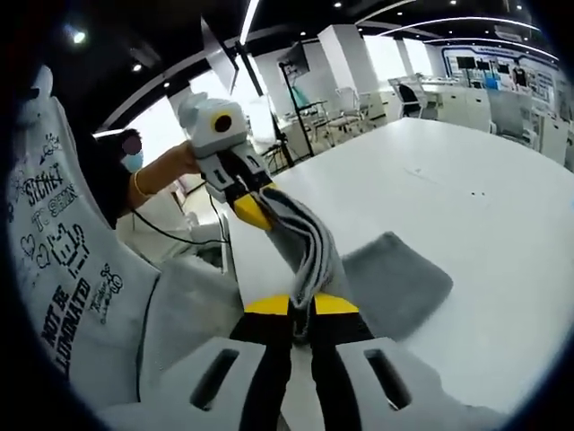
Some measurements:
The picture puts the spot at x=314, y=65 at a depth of 3.88 m.
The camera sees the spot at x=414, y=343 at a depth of 0.18 m.
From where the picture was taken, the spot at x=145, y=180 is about 0.27 m away.
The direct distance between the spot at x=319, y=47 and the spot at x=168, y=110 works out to 4.21 m.
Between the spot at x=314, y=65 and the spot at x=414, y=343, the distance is 5.39 m.
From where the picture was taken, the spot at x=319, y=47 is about 3.67 m away.
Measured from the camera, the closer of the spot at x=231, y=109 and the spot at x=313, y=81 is the spot at x=231, y=109.
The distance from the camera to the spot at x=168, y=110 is 3.34 m.
